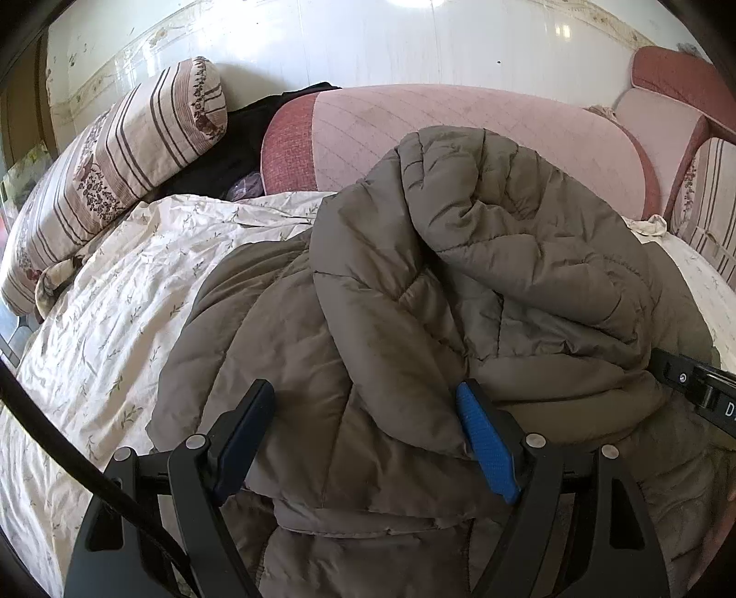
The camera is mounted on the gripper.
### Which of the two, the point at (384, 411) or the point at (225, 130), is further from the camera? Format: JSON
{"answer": "point at (225, 130)"}

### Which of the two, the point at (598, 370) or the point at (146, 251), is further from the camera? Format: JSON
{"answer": "point at (146, 251)"}

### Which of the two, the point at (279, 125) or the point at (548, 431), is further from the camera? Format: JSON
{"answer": "point at (279, 125)"}

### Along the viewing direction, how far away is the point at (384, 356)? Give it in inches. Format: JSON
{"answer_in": 4.3}

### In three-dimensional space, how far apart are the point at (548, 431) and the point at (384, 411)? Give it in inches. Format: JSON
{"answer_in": 2.8}

